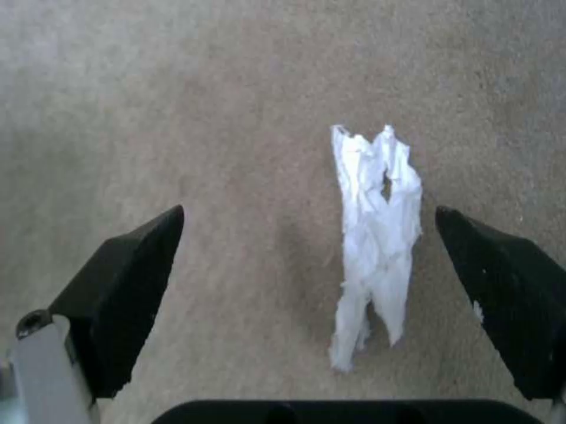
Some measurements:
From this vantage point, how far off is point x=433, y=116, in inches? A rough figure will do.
8 in.
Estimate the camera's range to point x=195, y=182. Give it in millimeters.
Around 208 mm.
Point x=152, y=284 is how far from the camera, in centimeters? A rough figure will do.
About 10 cm.
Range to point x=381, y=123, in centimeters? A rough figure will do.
The camera is 20 cm from point x=381, y=123.
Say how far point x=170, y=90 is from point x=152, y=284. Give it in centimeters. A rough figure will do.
Just about 17 cm.
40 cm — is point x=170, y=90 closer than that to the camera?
Yes.
